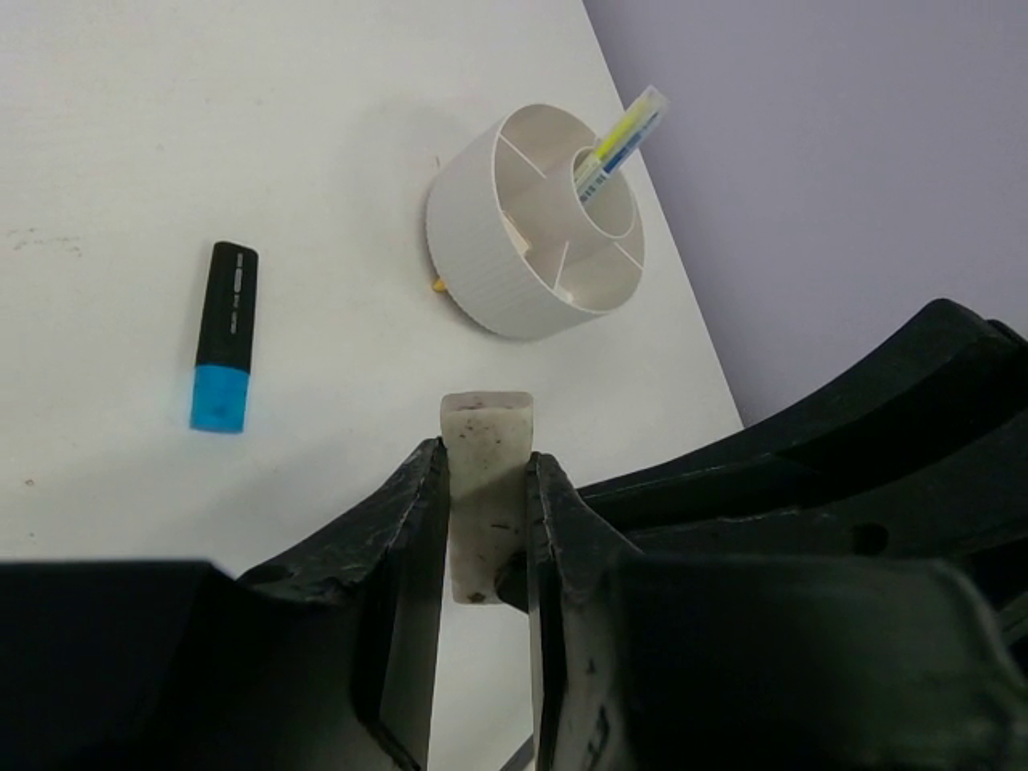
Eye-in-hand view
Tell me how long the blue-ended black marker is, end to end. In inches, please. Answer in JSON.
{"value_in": 4}
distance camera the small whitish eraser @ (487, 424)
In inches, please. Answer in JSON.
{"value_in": 5}
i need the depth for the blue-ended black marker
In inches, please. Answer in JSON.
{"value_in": 13}
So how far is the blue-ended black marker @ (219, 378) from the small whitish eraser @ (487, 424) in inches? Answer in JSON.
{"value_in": 9}
